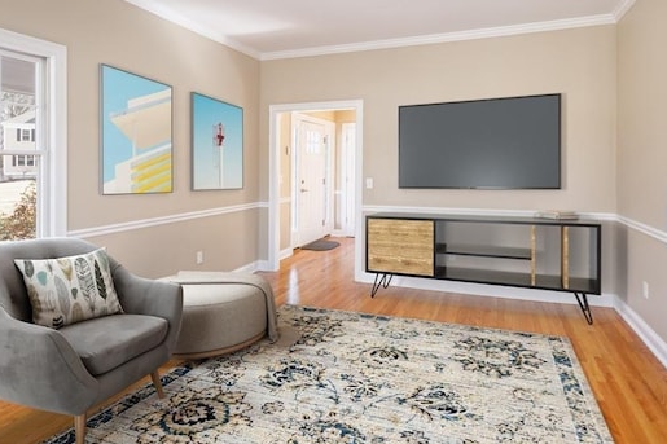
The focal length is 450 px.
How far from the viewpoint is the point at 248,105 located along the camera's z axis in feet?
16.9

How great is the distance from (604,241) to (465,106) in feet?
5.86

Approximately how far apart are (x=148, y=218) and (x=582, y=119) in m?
3.97

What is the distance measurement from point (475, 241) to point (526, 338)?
138 cm

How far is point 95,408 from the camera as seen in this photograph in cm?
229

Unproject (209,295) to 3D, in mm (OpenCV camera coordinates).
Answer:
(-799, 474, 2901)

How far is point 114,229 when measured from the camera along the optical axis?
344 cm

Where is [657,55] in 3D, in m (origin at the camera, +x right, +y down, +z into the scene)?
(2.18, -1.13, 3.00)

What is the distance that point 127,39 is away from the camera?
11.5 feet

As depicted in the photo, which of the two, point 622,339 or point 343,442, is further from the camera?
point 622,339

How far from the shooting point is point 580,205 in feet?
13.6

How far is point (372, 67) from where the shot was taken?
15.9ft

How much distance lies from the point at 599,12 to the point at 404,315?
315 centimetres

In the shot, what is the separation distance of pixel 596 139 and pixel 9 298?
4.50 meters

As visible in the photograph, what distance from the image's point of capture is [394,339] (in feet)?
10.7

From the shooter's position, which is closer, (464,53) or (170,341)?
(170,341)

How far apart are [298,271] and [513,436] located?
3.78 meters

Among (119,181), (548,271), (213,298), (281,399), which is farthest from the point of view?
(548,271)

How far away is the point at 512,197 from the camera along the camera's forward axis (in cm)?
435

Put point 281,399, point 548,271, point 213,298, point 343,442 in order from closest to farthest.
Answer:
1. point 343,442
2. point 281,399
3. point 213,298
4. point 548,271

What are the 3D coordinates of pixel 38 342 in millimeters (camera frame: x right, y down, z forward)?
(-1165, 475, 1786)

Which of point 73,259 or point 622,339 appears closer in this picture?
point 73,259

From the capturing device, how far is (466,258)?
178 inches
